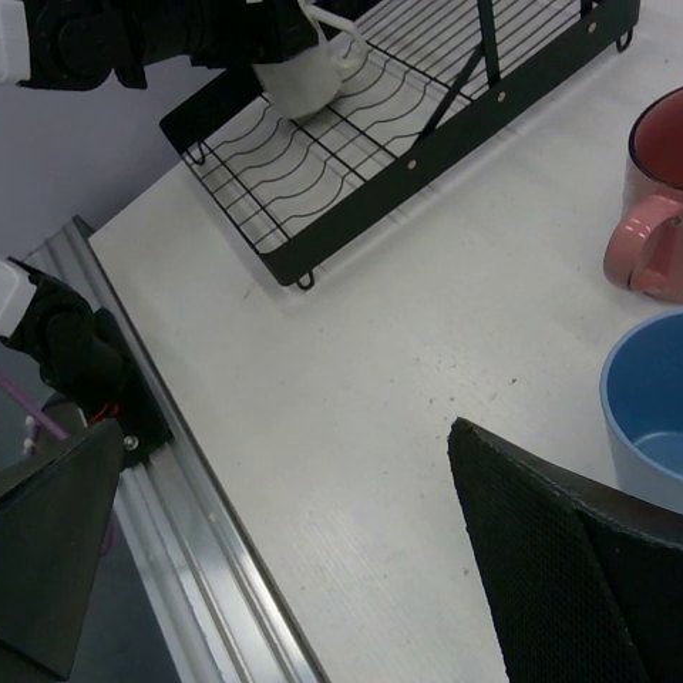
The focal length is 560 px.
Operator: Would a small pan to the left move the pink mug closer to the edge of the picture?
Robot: yes
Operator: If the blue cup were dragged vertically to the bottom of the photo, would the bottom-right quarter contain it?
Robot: yes
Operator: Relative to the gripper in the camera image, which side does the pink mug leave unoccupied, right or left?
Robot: left
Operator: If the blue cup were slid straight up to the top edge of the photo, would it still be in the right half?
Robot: yes
